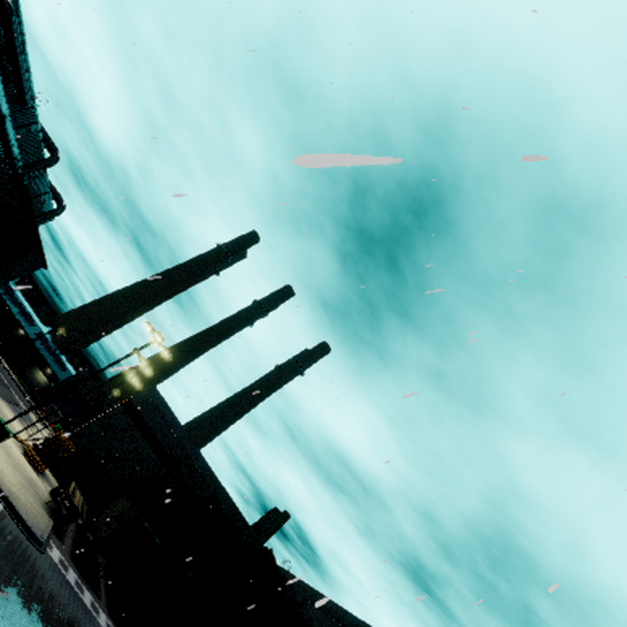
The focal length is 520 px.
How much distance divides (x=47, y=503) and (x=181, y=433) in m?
18.9

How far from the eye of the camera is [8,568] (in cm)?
1978

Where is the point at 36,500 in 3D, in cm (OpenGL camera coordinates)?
(-1533, -1079, -3281)

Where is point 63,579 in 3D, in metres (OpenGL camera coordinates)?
(-11.35, -12.67, -26.85)

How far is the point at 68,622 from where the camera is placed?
2222cm

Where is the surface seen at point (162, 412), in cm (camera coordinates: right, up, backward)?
(-1387, -979, -5379)

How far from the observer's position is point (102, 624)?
92.4 ft

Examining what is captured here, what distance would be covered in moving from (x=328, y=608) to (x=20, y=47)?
47.0m

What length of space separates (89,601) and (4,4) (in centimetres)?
3672

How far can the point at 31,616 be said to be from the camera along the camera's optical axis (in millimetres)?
18431

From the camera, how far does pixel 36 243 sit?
32.9 feet

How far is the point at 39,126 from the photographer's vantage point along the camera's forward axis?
2099 inches

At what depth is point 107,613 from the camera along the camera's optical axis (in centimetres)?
3168

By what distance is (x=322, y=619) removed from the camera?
39.6 meters

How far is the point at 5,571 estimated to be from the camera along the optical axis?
19.2 meters
